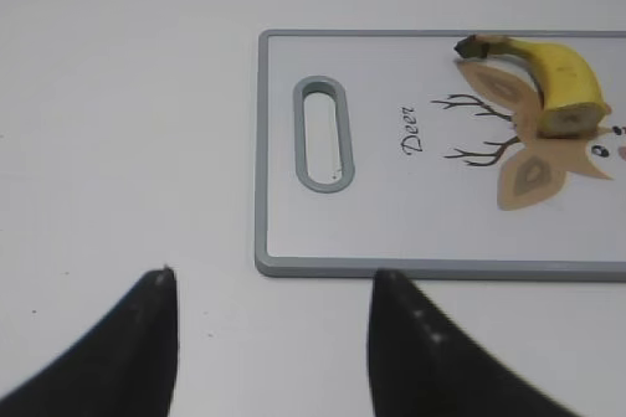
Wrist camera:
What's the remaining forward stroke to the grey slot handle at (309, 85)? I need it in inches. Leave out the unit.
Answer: 14.2
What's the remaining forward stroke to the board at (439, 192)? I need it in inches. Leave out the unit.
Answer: 10.7
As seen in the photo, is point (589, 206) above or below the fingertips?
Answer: above
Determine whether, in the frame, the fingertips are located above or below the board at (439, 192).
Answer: below
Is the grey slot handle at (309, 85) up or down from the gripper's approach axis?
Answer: down
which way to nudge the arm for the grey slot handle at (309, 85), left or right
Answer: right
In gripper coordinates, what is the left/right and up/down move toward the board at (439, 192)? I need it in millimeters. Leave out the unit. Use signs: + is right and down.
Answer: [114, 95]
